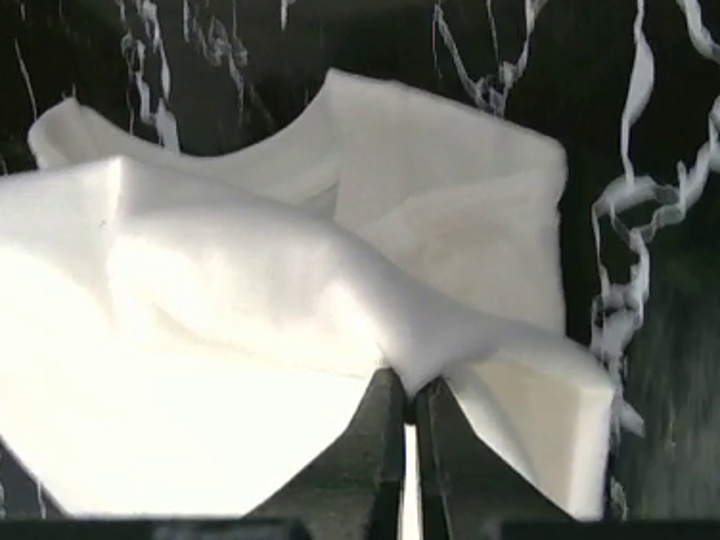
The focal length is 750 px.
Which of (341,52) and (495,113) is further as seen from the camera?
(341,52)

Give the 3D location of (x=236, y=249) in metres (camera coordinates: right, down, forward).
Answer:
(-0.030, -0.005, 0.190)

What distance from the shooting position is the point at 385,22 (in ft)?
0.839

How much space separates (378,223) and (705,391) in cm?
12.0

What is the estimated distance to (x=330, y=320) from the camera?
17.0 centimetres

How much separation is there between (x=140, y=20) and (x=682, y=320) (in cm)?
24.2

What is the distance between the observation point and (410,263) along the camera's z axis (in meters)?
0.258

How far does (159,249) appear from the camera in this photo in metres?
0.200

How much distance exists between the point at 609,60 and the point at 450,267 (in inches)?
3.23

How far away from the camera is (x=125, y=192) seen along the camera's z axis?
0.212 m

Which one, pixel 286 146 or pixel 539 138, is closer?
pixel 539 138

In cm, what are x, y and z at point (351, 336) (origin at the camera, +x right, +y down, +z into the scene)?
(-0.2, 1.4, 16.4)

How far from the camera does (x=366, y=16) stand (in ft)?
0.850

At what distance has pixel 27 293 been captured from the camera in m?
0.223

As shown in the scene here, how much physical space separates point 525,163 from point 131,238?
12.0 cm

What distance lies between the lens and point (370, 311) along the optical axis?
0.161m

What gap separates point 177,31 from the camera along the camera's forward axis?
0.308 meters

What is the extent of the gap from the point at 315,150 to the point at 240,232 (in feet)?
0.306

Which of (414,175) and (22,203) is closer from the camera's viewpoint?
(22,203)

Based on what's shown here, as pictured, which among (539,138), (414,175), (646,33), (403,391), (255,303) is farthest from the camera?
(414,175)

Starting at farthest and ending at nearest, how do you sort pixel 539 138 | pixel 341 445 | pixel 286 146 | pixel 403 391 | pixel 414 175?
pixel 286 146
pixel 414 175
pixel 539 138
pixel 403 391
pixel 341 445

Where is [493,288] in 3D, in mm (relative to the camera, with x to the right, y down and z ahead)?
(44, 6, 245)

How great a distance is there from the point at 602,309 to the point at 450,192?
0.204ft
